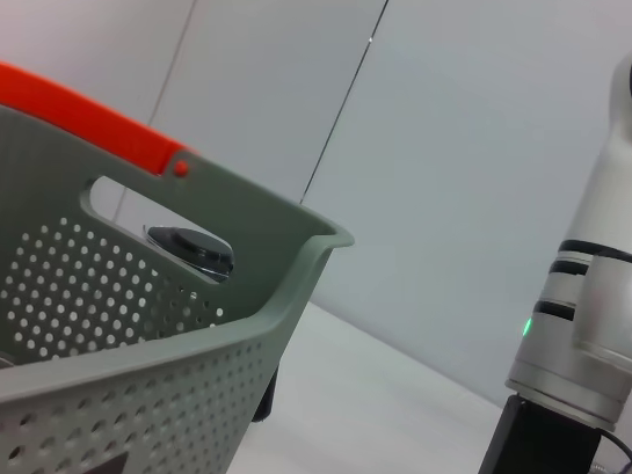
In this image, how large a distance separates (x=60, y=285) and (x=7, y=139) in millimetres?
94

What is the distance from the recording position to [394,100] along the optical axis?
35.58 inches

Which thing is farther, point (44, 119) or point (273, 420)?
point (273, 420)

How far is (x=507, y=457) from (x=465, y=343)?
18.95 inches

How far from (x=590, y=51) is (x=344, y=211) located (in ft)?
1.14

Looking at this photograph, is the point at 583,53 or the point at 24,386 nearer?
the point at 24,386

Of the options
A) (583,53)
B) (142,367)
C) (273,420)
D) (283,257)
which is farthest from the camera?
(583,53)

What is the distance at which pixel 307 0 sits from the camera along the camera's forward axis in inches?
36.89

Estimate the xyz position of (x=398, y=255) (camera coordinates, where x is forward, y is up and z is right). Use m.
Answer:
(0.906, -0.024, 0.106)

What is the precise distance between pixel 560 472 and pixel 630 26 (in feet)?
1.89

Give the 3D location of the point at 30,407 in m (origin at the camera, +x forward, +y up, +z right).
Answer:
(0.180, -0.043, -0.072)

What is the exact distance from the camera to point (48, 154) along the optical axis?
1.434ft

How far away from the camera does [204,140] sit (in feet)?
3.32

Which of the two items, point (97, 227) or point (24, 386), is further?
point (97, 227)

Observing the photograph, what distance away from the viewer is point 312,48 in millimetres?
937

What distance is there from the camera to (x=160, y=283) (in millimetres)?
414

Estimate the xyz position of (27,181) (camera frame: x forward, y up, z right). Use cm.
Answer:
(43.8, 3.4, -17.7)

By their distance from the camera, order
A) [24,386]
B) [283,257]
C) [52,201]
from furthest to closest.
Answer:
[52,201] → [283,257] → [24,386]

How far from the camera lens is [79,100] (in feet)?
1.43

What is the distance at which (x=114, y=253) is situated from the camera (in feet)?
1.40

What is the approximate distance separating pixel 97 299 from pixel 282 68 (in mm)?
597

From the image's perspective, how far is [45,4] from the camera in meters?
0.52

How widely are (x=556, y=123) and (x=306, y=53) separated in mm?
330
